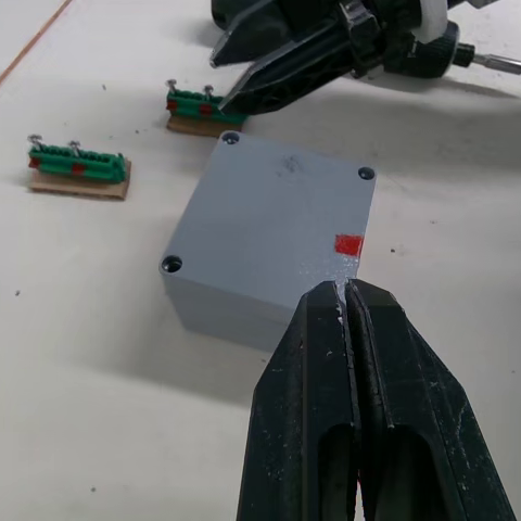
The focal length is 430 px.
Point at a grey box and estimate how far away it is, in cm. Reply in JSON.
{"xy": [272, 216], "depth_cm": 17.2}
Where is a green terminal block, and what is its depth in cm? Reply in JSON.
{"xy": [67, 162], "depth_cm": 22.6}
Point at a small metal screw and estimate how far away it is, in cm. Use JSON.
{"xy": [367, 174], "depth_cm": 19.0}
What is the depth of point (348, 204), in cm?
18.0
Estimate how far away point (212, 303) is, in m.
0.17
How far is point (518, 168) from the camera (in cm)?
27.9
